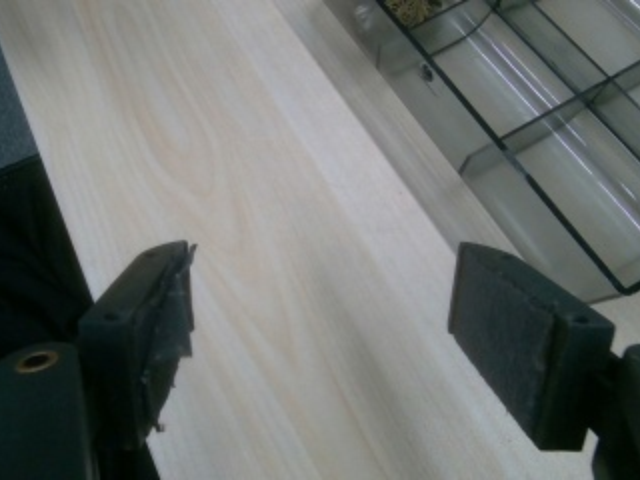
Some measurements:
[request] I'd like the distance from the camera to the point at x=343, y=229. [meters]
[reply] 0.179 meters
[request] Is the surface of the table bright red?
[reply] No, it is pale wood-coloured.
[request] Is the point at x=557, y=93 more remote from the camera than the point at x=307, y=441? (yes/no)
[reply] yes
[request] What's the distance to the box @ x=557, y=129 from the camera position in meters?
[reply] 0.188 meters
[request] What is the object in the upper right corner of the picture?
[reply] It is a transparent, grey-tinted tray divided into compartments.
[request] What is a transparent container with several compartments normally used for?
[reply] Sorting and storing small items.
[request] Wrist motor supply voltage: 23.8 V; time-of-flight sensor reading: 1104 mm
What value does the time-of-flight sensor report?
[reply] 1104 mm
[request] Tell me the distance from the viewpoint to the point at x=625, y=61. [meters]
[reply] 0.197 meters
